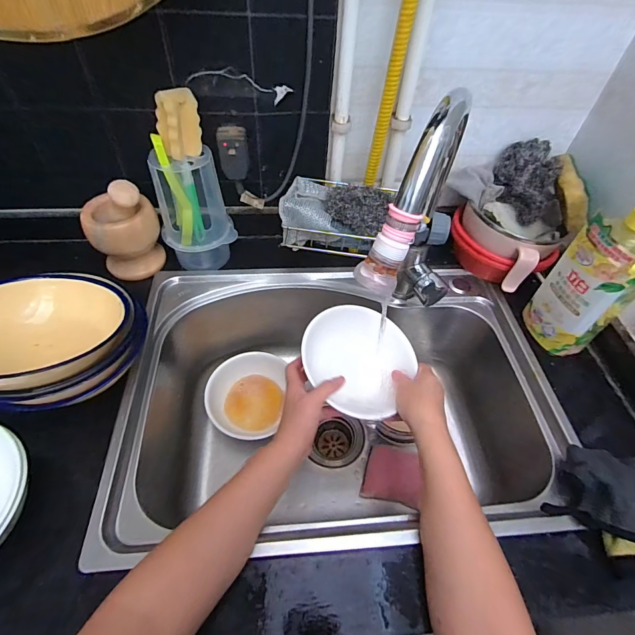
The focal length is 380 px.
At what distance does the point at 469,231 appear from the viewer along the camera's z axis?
24.80 inches

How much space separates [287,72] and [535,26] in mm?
335

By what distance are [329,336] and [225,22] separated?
0.422 m

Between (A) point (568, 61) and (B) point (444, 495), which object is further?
(A) point (568, 61)

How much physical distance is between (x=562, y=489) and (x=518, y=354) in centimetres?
18.6

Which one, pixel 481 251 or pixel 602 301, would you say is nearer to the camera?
pixel 602 301

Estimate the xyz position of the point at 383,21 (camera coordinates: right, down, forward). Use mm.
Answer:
(85, -378, 479)

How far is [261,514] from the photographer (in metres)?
0.381

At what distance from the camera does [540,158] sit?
581mm

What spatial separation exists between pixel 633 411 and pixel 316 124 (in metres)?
0.603

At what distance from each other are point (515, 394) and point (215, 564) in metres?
0.455

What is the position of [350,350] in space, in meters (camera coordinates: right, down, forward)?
(0.048, 0.048, 0.550)

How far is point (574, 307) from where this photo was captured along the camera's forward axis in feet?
1.644

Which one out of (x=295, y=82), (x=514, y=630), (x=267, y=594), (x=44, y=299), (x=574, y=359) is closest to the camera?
(x=514, y=630)

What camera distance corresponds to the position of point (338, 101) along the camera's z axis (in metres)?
0.522

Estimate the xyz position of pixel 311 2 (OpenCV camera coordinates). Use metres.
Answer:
(-0.008, -0.381, 0.455)

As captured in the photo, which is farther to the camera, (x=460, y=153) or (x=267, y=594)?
(x=460, y=153)

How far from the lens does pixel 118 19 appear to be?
370 millimetres

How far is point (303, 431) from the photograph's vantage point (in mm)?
423

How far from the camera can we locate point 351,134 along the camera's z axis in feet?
1.915

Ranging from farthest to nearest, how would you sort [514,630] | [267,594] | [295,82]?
[295,82] → [267,594] → [514,630]

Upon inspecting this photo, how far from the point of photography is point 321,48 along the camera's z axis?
496 millimetres

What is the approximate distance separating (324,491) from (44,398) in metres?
0.427
